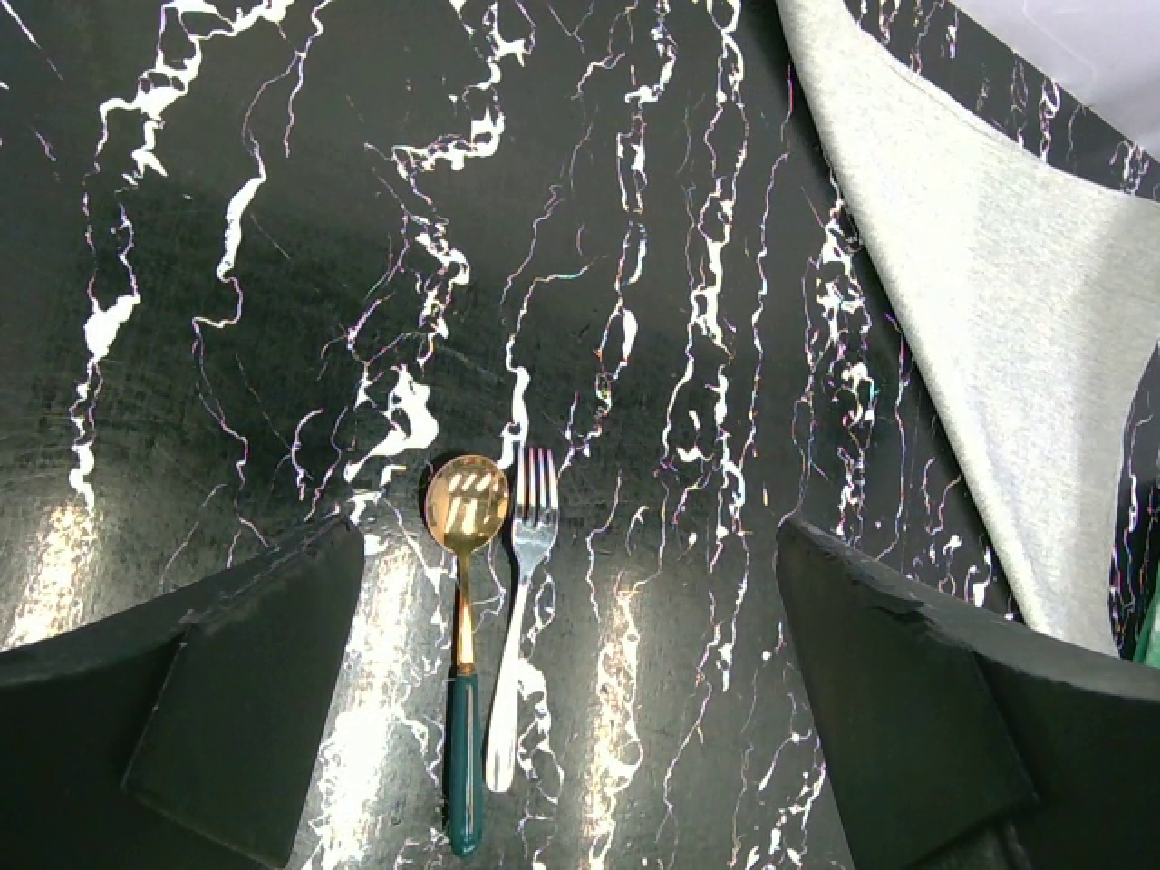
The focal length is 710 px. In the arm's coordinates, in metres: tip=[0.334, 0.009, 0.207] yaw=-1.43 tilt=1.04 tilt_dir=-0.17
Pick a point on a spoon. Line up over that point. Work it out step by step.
Spoon: pixel (463, 617)
Going straight down, the gripper lands at: (375, 517)
Error right in the picture: about 0.041 m
Error up in the picture: about -0.046 m
Picture right, in the arm's axes = (cos(yaw), sin(yaw)) = (cos(-1.43), sin(-1.43)) = (0.140, -0.990)
Picture up, in the arm's axes = (-sin(yaw), cos(yaw)) = (0.990, 0.140)
Move = error right * picture right + error up * picture up = 0.041 * (0.140, -0.990) + (-0.046) * (0.990, 0.140) = (-0.040, -0.047) m
Goal = tip + move = (0.334, 0.009) + (-0.040, -0.047) = (0.294, -0.038) m
Length of the move = sqrt((-0.040)^2 + (-0.047)^2) = 0.062 m
Lined up to begin with (within 0.02 m)? 0.062 >= 0.02, so no
